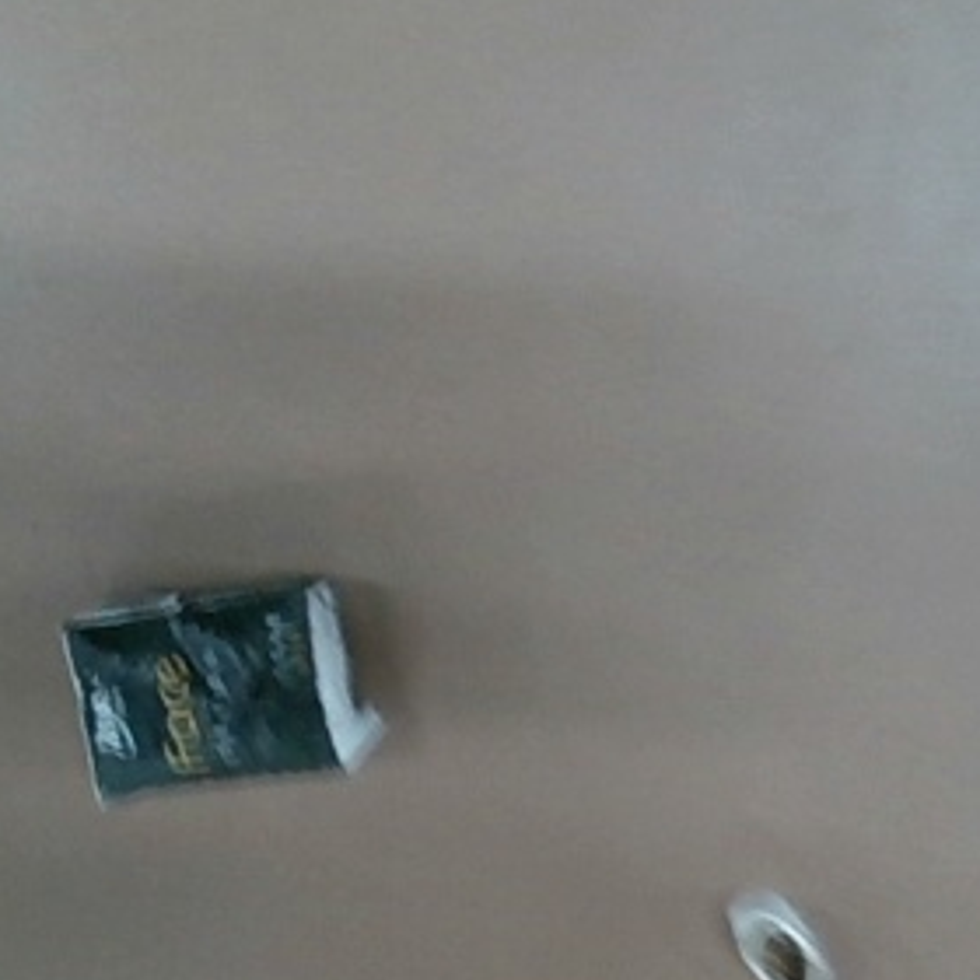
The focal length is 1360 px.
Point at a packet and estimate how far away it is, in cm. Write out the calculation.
Pixel: (218, 684)
Edge pixels: (78, 705), (352, 669)
Size in the image = √((352 − 78)² + (705 − 669)²) = 276 px
True size ≈ 7.7 cm
Distance from the camera = focal length × true size ÷ size in the image = 1360 × 7.7 ÷ 276 = 37.9 cm
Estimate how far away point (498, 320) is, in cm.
37.0
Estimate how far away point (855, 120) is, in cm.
34.8
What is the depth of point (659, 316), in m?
0.366
